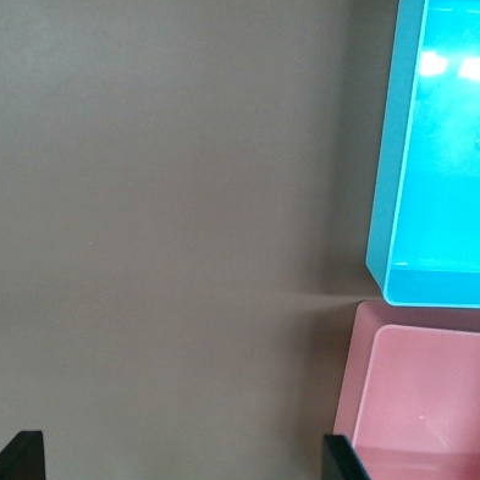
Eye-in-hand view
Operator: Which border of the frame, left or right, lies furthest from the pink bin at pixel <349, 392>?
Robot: left
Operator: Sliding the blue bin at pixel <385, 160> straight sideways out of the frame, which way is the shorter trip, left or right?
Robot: right
